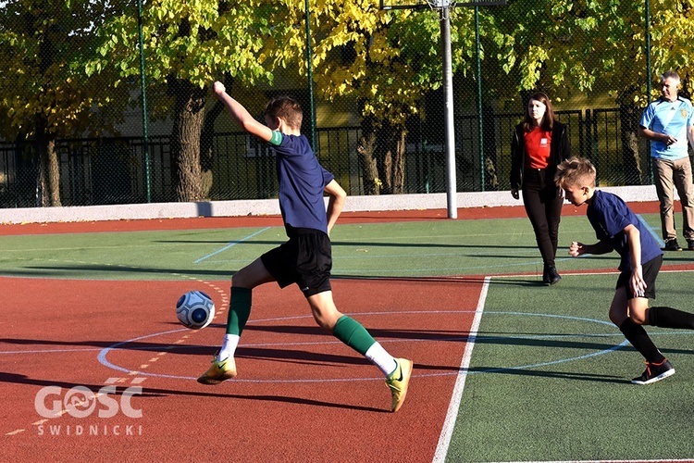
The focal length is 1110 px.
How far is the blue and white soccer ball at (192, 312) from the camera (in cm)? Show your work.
Opposite edges: (175, 310), (215, 310)
Actual span ≈ 27.4 cm
Span in pixels = 215 - 175 = 40 px
Depth = focal length × actual span / span in pixels = 1110 × 27.4 / 40 = 760.4 cm
